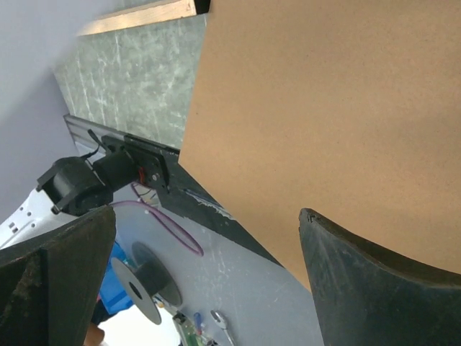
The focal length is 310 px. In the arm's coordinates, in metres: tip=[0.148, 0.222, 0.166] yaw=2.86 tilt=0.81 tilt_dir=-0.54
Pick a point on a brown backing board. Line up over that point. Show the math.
Brown backing board: at (353, 118)
Where the gripper would land: (357, 106)
Error right in the image ≈ 0.000 m
Error up in the image ≈ -0.010 m
Image right, in the arm's axes = (cos(yaw), sin(yaw)) = (cos(2.86), sin(2.86)) = (-0.961, 0.278)
Image up, in the arm's axes = (-sin(yaw), cos(yaw)) = (-0.278, -0.961)
Move = error right · image right + error up · image up = 0.000 · (-0.961, 0.278) + (-0.010) · (-0.278, -0.961) = (0.003, 0.010) m
Target = tip + move = (0.148, 0.222) + (0.003, 0.010) = (0.151, 0.232) m
Length of the move = √(0.003² + 0.010²) = 0.010 m
Already lined up (within 0.02 m)? 0.010 < 0.02, so yes
